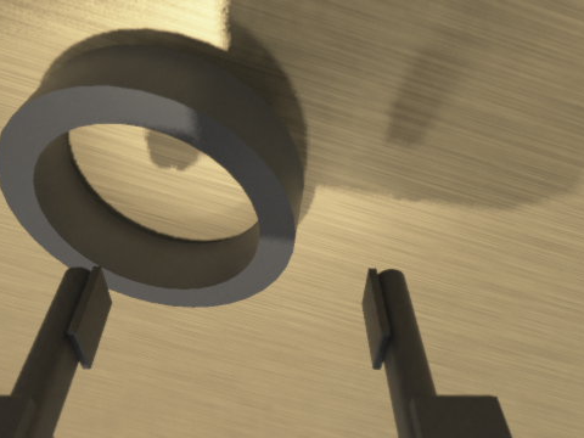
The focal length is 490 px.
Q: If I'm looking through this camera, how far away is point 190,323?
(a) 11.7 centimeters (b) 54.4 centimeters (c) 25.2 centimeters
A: (c) 25.2 centimeters
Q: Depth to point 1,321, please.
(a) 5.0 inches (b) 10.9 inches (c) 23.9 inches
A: (b) 10.9 inches
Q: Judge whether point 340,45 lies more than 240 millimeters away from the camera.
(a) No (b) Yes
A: (a) No
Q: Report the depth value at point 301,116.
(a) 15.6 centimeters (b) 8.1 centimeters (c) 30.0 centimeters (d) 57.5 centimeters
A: (a) 15.6 centimeters
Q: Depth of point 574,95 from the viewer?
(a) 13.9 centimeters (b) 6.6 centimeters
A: (a) 13.9 centimeters
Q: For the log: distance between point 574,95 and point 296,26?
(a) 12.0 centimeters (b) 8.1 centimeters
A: (b) 8.1 centimeters
